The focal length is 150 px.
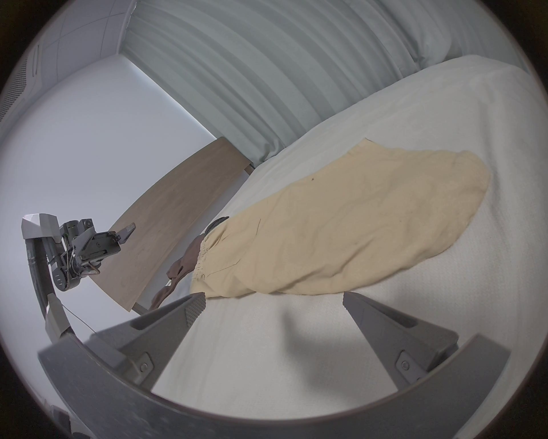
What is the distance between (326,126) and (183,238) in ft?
3.572

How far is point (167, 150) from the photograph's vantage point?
3.194 ft

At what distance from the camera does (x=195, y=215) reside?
0.963 meters

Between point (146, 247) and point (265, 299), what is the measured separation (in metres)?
0.937

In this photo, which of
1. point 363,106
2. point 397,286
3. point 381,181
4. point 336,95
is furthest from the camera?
point 336,95

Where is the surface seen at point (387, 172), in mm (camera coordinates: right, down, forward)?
(139, -59, 148)

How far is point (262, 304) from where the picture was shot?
161 millimetres

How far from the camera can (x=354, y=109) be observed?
1.866 feet

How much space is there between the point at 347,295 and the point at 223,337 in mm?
173

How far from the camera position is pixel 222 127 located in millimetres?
1159

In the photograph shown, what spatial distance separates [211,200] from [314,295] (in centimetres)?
108.9

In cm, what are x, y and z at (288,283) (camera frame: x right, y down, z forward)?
(1.6, 6.0, 13.7)

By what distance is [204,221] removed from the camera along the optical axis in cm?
100.4

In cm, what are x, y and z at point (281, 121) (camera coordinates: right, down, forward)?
(6.9, -77.5, 102.4)

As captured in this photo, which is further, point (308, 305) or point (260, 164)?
point (260, 164)

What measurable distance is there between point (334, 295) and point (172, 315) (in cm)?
11.5

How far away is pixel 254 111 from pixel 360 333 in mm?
1373

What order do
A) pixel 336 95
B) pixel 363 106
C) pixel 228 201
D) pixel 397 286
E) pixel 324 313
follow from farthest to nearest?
1. pixel 228 201
2. pixel 336 95
3. pixel 363 106
4. pixel 324 313
5. pixel 397 286

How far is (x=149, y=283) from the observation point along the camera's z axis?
2.218 feet

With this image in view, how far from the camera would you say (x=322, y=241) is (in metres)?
0.133

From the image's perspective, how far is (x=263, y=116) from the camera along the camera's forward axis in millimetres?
1019

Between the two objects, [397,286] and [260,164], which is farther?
[260,164]

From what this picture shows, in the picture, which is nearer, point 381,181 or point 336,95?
point 381,181
